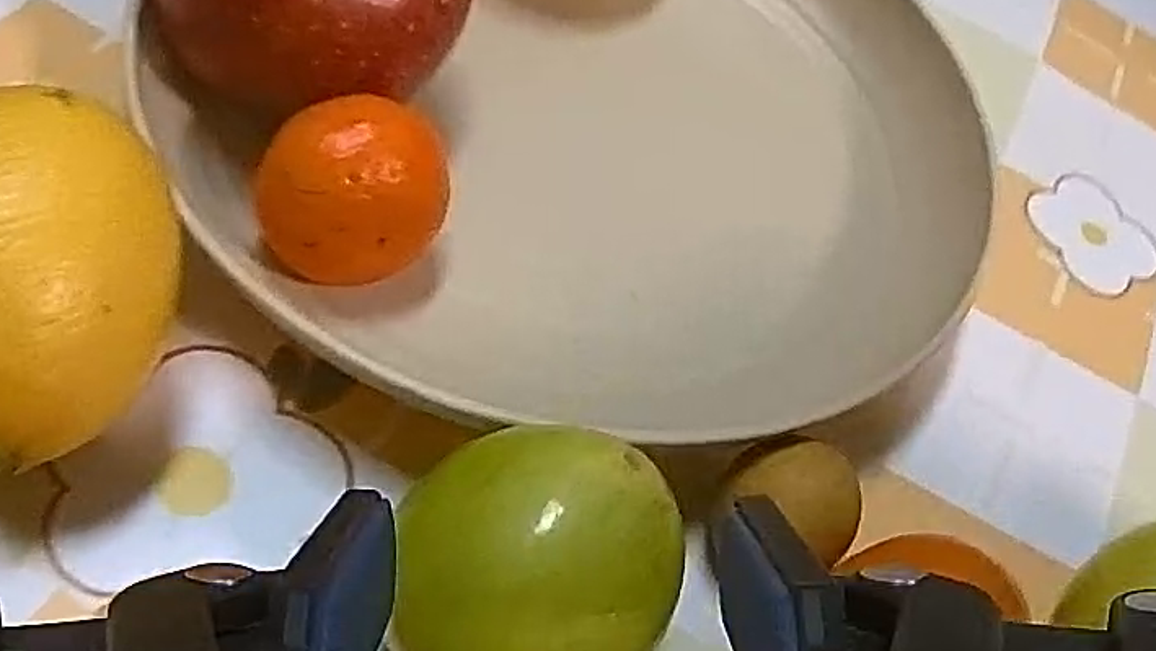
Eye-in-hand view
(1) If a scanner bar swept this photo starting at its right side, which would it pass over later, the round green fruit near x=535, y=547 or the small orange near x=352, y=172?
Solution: The small orange.
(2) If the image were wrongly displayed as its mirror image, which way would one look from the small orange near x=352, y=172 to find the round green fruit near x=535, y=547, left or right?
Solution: Left.
